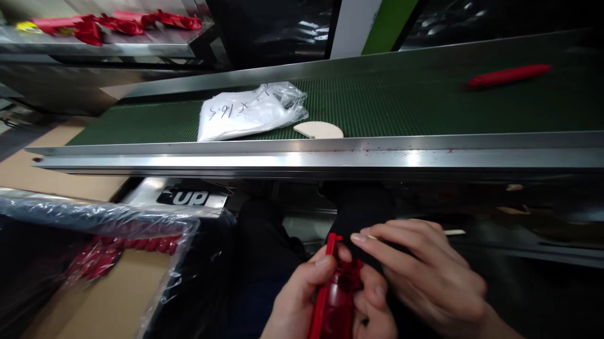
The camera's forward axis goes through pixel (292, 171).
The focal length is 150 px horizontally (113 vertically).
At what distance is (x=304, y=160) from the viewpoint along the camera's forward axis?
249 millimetres

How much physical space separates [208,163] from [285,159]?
0.142 metres

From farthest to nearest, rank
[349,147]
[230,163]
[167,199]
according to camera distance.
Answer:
[167,199], [230,163], [349,147]

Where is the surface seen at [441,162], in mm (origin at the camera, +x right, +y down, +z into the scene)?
(210, -16, 212)

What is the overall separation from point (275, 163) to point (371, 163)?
0.151 metres

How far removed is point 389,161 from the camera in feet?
0.739

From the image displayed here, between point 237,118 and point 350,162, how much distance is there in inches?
9.60

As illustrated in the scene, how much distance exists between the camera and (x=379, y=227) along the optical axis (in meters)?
0.149

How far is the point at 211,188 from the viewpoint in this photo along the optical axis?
0.526m

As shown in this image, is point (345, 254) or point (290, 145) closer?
point (345, 254)

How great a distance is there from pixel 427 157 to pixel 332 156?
0.133 meters

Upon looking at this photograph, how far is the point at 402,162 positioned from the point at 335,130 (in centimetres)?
12.5

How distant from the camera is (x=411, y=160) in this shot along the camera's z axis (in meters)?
0.219

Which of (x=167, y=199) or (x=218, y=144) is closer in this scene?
(x=218, y=144)

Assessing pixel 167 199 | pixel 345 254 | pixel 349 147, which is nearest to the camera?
pixel 345 254

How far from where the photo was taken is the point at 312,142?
0.827ft

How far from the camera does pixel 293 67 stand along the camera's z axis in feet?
1.334

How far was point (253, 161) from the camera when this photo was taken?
0.261 m

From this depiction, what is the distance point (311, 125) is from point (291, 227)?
1100 millimetres

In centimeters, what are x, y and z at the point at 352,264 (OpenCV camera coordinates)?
(5.6, 11.9, 14.2)

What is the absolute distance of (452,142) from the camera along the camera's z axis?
218 mm

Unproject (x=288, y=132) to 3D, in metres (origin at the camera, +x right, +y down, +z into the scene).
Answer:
(-0.009, -0.099, 0.296)
